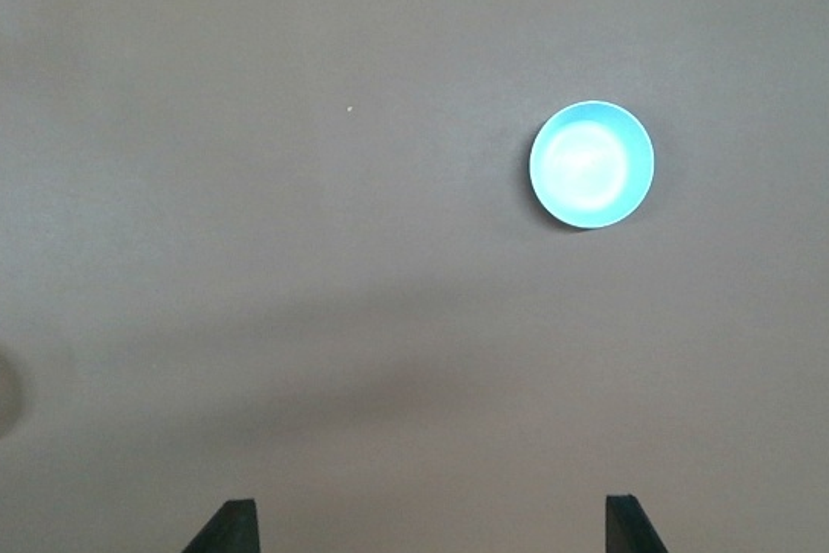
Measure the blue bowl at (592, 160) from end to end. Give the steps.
Real size ~ 12.2 cm
Edge pixels: (592, 101), (592, 227)
Size in pixels = 227 - 101 = 126 px
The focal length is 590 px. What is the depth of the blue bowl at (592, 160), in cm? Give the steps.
Distance from the camera = focal length * real size / size in pixels = 590 * 12.2 / 126 = 57.1 cm
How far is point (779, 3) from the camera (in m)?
0.580
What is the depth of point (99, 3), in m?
0.576
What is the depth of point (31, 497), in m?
0.649
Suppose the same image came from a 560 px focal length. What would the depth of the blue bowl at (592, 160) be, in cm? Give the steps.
Distance from the camera = focal length * real size / size in pixels = 560 * 12.2 / 126 = 54.2 cm
